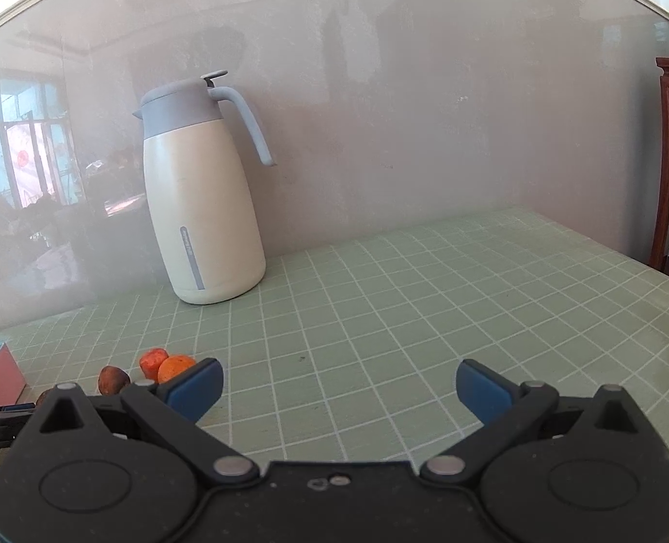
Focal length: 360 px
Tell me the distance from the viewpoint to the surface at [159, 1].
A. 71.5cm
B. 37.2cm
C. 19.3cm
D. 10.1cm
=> B
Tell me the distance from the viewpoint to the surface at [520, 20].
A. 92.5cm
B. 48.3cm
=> B
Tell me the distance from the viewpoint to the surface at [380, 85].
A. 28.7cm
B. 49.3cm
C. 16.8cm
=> B
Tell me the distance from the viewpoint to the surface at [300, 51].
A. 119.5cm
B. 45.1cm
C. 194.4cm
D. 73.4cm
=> B
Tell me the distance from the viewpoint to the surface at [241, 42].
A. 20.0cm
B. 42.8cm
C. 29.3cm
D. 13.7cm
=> B
